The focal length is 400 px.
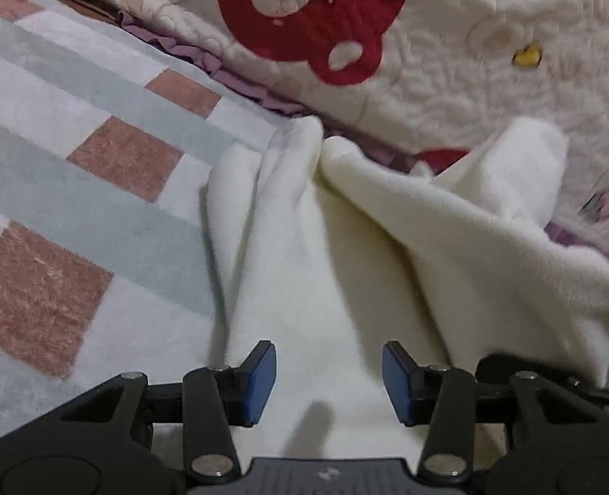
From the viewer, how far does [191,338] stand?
8.08 inches

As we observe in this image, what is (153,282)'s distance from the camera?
0.214m

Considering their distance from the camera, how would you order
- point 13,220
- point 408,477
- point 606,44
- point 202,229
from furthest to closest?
point 606,44 > point 202,229 > point 13,220 > point 408,477

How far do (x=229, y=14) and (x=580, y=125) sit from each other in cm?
47.5

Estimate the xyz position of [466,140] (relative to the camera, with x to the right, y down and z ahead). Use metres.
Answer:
(0.207, -0.140, 0.471)

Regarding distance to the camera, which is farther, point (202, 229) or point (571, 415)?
point (202, 229)

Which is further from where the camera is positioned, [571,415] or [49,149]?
[49,149]

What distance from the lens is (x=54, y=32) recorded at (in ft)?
0.988

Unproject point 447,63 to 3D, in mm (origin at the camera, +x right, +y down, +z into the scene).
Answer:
(165, -218, 412)

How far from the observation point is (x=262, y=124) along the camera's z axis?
40.8 cm

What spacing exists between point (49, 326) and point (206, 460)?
0.143 m

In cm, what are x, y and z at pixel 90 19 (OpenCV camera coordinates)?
(-24.7, -26.0, 35.2)

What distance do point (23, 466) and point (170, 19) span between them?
0.470m

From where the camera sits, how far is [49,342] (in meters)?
0.156

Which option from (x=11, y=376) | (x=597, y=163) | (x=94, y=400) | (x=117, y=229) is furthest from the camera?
(x=597, y=163)

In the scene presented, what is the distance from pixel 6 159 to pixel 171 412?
0.693 feet

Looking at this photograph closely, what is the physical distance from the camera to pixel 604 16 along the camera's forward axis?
336mm

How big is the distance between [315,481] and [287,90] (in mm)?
450

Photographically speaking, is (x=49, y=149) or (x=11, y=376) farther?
(x=49, y=149)

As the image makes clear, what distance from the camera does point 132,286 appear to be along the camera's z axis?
0.670 ft

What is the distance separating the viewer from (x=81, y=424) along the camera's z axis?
66 mm

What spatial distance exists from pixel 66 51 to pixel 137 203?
0.203 meters

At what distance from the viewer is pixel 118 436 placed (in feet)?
0.212
